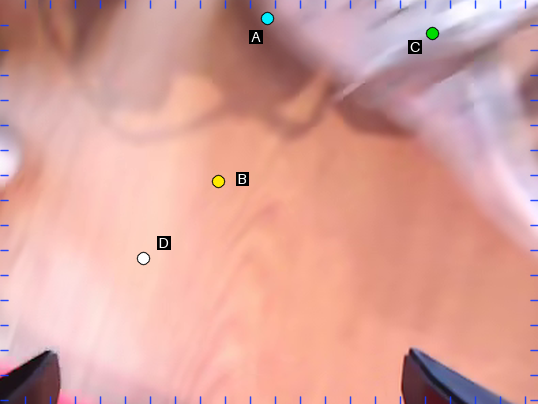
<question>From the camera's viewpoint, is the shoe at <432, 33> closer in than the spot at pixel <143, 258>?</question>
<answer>Yes</answer>
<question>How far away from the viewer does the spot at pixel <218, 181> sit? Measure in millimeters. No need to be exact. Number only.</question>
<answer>342</answer>
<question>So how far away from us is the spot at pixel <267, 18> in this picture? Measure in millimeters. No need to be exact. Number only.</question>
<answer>334</answer>
